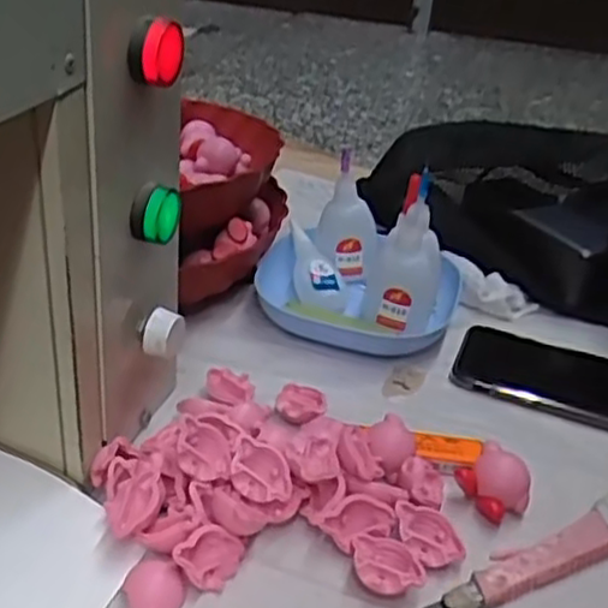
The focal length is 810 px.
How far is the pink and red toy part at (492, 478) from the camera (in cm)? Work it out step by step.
Endpoints: (476, 458), (526, 510)
Actual span ~ 3.8 cm
Apparent span = sqrt((526 - 476)**2 + (510 - 458)**2) = 72 px
Depth = focal length * actual span / apparent span = 810 * 3.8 / 72 = 42.8 cm
